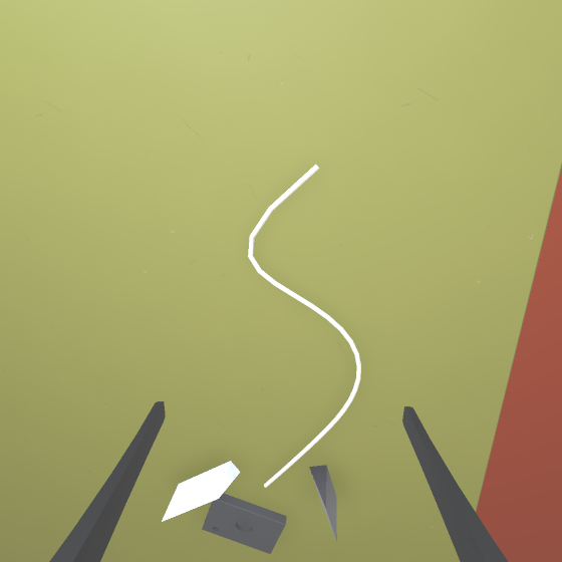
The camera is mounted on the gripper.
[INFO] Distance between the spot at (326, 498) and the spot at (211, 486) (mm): 142mm
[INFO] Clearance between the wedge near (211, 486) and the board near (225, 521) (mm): 12mm
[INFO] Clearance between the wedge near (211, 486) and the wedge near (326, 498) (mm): 91mm
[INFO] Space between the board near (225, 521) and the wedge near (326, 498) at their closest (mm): 59mm
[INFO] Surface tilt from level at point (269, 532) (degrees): 0 degrees
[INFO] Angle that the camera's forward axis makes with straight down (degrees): 22 degrees
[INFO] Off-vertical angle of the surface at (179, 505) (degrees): 0 degrees
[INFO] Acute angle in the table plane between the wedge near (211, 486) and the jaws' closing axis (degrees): 35 degrees
